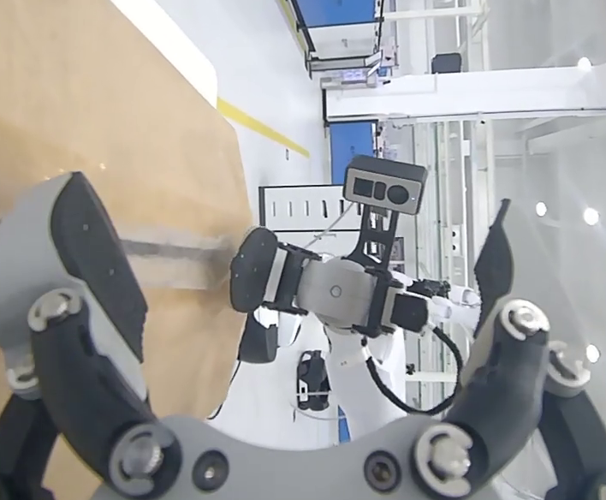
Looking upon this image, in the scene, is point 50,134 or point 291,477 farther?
point 50,134

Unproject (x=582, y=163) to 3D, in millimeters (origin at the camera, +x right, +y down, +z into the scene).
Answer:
(4431, -1338, 6290)

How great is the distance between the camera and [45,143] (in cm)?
14.1

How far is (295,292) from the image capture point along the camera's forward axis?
1.035 ft

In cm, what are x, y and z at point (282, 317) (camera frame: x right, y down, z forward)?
(-10.9, 37.0, 236.9)

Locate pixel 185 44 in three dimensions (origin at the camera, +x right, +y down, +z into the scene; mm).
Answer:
(-183, -317, 587)

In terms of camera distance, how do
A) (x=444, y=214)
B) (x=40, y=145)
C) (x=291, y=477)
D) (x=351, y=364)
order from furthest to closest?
(x=444, y=214), (x=351, y=364), (x=40, y=145), (x=291, y=477)

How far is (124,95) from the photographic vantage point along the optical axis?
19.2cm

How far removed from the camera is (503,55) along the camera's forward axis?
663.1cm

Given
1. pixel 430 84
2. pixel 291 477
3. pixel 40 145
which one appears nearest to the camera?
pixel 291 477

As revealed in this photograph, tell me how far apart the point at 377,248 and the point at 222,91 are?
233.8 centimetres

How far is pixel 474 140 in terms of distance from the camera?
7.57 meters

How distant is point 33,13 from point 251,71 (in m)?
3.19

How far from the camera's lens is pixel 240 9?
2676 mm

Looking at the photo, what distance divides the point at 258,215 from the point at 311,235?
46.0 cm

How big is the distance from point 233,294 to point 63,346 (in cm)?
20.0

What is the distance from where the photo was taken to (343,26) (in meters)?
4.68

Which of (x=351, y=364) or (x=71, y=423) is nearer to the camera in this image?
(x=71, y=423)

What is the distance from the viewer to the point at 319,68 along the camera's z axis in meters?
5.82

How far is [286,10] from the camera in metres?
4.13

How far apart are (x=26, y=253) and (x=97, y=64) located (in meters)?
0.13

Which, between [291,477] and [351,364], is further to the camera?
[351,364]

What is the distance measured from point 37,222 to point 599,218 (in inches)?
299.95
